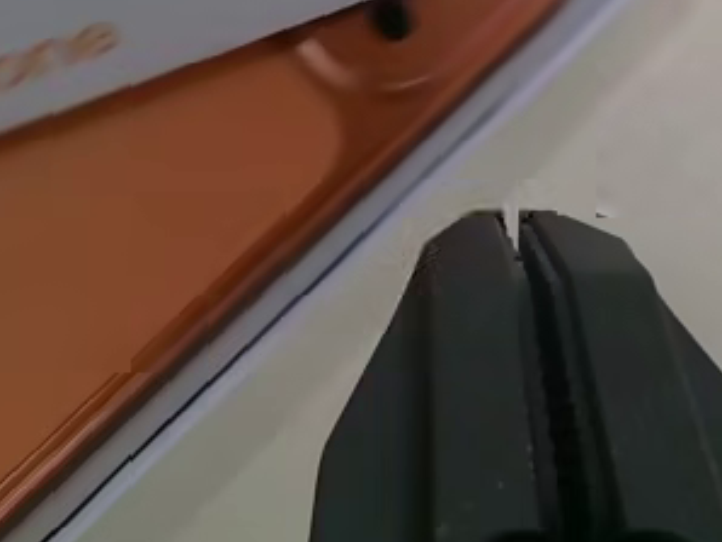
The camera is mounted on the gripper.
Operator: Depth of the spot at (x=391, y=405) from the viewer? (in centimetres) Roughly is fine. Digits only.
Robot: 7
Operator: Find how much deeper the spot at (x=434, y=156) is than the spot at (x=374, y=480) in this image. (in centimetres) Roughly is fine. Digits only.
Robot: 8
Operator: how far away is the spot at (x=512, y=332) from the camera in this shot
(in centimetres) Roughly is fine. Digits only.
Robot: 7
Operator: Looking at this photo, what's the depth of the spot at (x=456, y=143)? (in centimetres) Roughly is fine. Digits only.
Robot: 15
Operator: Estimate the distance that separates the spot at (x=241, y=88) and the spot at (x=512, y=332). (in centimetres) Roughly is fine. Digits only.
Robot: 8
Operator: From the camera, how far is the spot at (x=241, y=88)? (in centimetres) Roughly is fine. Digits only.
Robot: 14
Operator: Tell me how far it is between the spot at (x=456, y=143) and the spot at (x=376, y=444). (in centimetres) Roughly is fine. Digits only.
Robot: 9
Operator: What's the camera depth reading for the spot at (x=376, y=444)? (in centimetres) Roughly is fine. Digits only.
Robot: 7
